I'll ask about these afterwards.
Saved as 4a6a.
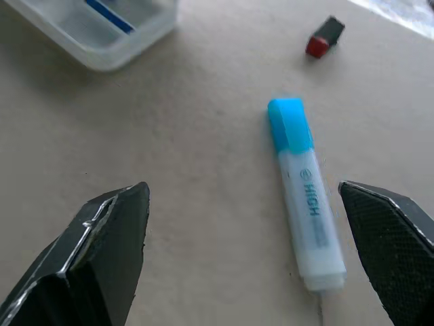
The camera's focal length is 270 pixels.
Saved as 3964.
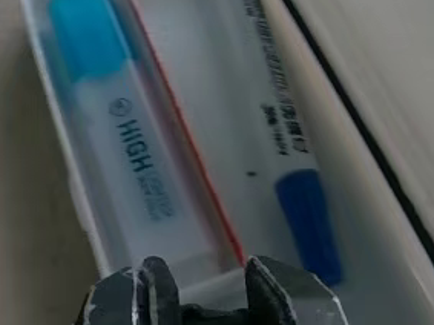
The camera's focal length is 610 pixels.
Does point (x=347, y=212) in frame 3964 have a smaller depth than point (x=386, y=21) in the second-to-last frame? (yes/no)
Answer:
yes
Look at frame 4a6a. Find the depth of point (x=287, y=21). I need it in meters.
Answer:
0.234 meters
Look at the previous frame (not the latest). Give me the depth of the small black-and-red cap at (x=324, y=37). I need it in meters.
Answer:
0.210 meters
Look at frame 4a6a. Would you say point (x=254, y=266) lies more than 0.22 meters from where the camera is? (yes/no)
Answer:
no
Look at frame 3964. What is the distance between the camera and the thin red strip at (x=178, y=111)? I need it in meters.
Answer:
0.183 meters
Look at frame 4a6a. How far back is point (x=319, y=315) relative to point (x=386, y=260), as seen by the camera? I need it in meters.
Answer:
0.067 meters
